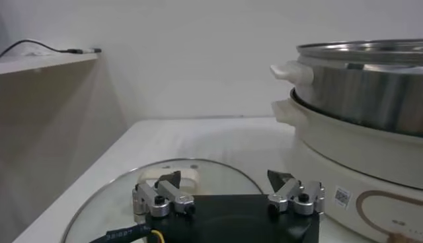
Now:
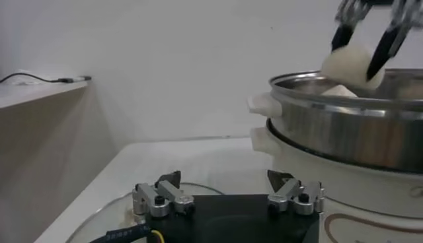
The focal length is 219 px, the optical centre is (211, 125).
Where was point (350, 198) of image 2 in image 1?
[388, 172]
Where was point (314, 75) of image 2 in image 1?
[342, 46]
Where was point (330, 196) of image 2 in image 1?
[363, 171]
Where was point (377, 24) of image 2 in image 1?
out of view
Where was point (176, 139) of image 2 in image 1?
[186, 117]
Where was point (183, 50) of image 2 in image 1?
[197, 22]
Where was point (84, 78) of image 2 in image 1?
[94, 50]
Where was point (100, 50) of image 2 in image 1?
[110, 20]
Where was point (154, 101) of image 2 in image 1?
[166, 76]
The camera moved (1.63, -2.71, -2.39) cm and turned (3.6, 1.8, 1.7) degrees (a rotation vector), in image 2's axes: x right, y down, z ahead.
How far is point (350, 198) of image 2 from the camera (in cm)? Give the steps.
In image 1: (388, 172)
Lens distortion: small
With the camera's turn undone = (388, 172) rotated by (-3.6, -1.8, -1.7) degrees = (381, 180)
Shift in x = 381 - 350 = 31 px
Pixels from centre = 381 - 211 = 170 px
Depth = (focal length × move right - pixels from centre × move ahead) / shift = (219 × 1.63 - 170 × (-2.39)) / 31 = (356.97 - (-406.3)) / 31 = 763.27 / 31 = 24.6 cm
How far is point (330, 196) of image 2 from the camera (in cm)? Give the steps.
In image 1: (363, 171)
Lens distortion: small
With the camera's turn undone = (363, 171) rotated by (-3.6, -1.8, -1.7) degrees = (357, 180)
Shift in x = 357 - 330 = 27 px
Pixels from centre = 357 - 211 = 146 px
Depth = (focal length × move right - pixels from centre × move ahead) / shift = (219 × 1.63 - 146 × (-2.39)) / 27 = (356.97 - (-348.94)) / 27 = 705.91 / 27 = 26.1 cm
